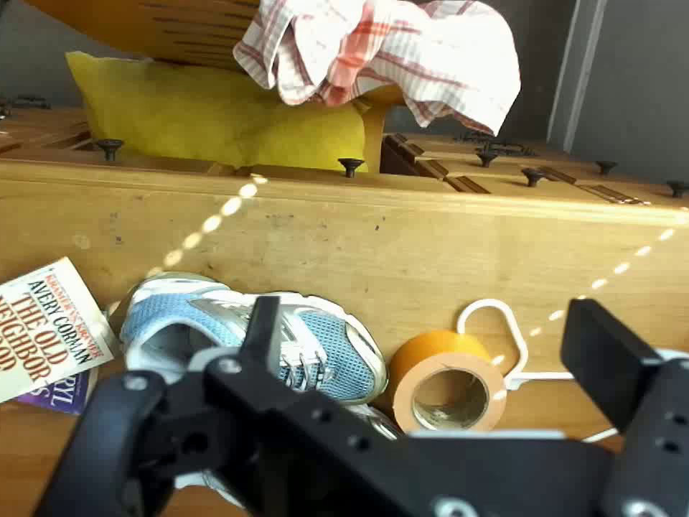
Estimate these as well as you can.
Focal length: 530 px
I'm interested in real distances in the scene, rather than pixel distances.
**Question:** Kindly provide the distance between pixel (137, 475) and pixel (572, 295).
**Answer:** 56.4 cm

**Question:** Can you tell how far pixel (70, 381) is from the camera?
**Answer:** 52.3 cm

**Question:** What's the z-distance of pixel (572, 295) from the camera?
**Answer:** 57.7 cm

